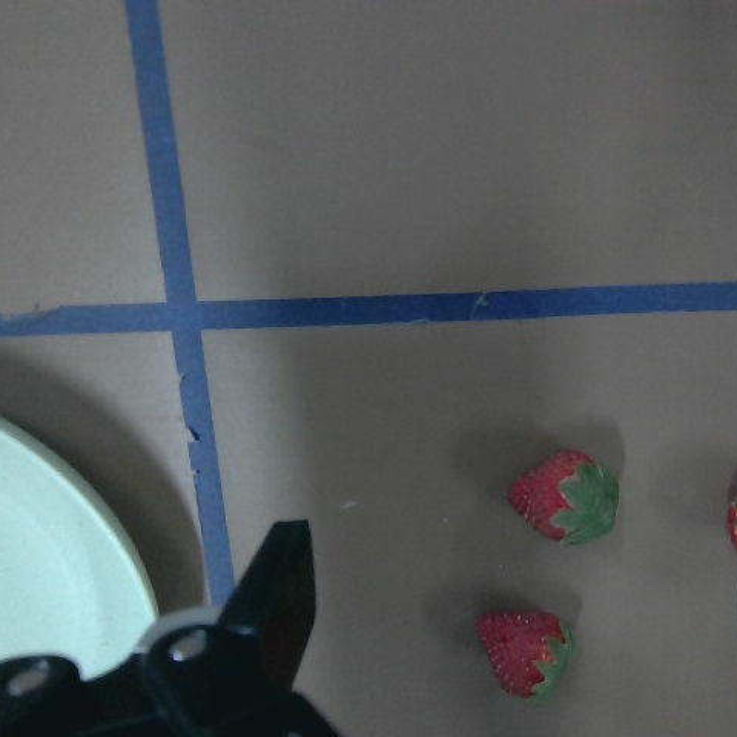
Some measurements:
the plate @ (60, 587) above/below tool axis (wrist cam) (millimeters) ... down by 61
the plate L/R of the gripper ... left
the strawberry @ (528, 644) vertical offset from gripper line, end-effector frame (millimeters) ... down by 80
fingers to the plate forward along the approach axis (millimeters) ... 85
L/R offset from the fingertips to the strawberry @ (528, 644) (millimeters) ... right by 6
